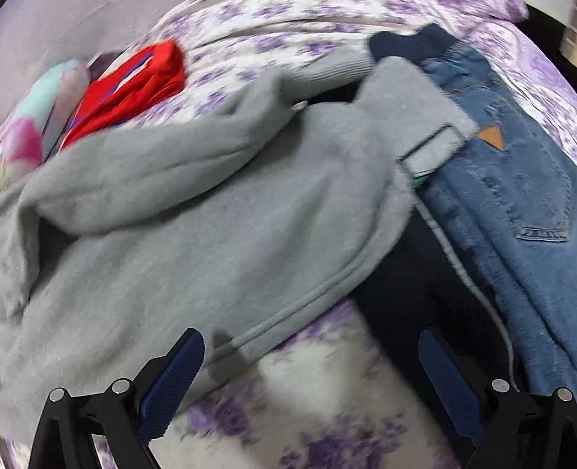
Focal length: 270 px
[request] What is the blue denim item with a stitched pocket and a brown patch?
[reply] A pair of jeans
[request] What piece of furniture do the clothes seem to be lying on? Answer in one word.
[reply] Bed
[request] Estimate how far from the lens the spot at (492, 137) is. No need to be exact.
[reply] 0.15 m
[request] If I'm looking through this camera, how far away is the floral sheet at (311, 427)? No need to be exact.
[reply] 0.11 m
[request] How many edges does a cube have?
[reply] Twelve edges
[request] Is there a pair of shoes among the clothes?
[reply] No, none in view
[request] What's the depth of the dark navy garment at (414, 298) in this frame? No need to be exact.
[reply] 0.13 m
